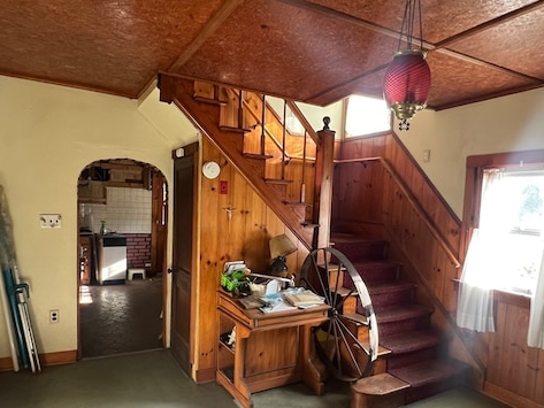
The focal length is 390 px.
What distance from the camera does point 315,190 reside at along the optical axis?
357 centimetres

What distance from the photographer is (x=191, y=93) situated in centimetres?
313

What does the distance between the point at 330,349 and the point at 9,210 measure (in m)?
3.11

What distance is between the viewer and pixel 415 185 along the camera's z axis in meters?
4.05

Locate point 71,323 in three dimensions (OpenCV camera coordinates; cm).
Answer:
(-190, 115, 382)

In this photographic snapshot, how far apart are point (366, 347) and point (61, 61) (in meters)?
3.21

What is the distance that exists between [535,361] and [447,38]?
251cm

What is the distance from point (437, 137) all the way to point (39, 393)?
13.7 ft

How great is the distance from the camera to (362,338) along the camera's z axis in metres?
3.23

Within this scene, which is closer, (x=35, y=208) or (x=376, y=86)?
(x=376, y=86)

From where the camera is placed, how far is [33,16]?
2.32 metres

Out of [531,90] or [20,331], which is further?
[20,331]

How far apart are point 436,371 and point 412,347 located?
288mm

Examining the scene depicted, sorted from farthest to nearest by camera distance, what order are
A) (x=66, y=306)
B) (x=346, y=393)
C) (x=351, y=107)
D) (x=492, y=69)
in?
(x=351, y=107) > (x=66, y=306) > (x=346, y=393) > (x=492, y=69)

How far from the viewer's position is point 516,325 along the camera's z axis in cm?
302

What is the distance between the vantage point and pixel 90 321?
16.9ft

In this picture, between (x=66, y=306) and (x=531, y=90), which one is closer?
(x=531, y=90)

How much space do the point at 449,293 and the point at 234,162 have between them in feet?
7.67

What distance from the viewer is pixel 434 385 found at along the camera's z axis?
3.13m

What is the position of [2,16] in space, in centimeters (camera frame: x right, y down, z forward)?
(-147, -102, 236)

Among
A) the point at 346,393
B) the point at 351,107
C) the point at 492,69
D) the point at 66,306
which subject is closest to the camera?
the point at 492,69

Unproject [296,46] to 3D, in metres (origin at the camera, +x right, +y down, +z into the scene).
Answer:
(0.15, -0.95, 2.47)

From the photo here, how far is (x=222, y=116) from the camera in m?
3.21
